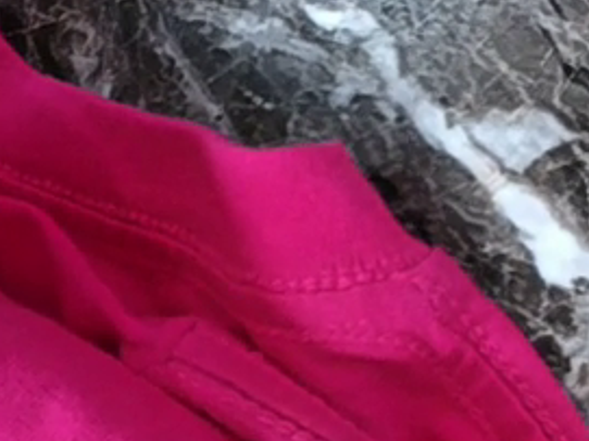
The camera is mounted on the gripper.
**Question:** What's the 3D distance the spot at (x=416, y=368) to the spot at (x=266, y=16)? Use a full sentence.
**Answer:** A straight line from the spot at (x=416, y=368) to the spot at (x=266, y=16) would be 5.8cm long.

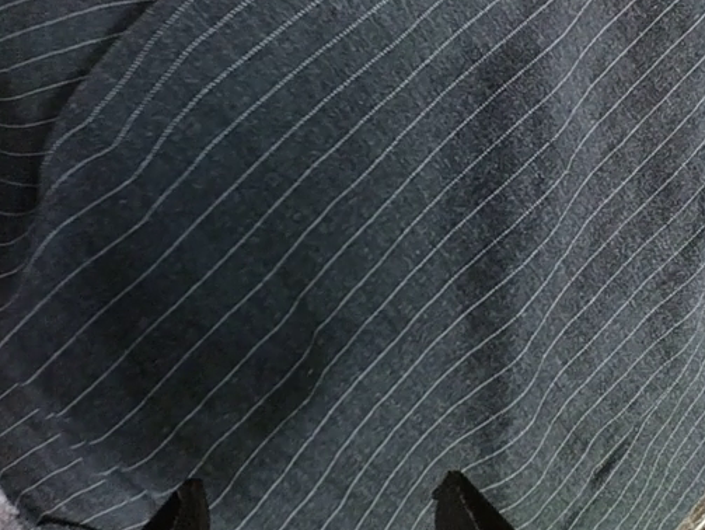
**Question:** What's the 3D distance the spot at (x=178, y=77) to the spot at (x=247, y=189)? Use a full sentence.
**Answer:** A straight line from the spot at (x=178, y=77) to the spot at (x=247, y=189) would be 4.5cm long.

